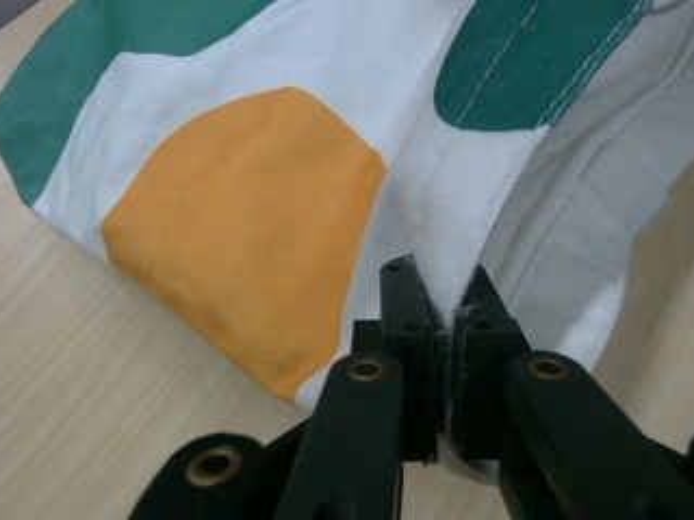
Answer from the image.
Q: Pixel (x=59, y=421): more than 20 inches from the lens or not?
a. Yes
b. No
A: b. No
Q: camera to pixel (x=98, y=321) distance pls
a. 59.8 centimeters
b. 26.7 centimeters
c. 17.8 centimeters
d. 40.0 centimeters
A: b. 26.7 centimeters
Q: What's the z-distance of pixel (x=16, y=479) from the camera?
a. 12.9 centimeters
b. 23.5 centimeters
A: b. 23.5 centimeters
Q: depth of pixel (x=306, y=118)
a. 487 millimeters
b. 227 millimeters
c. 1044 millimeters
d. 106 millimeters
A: b. 227 millimeters
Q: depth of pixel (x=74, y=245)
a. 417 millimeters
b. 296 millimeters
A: b. 296 millimeters
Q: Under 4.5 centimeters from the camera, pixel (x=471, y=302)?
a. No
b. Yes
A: a. No
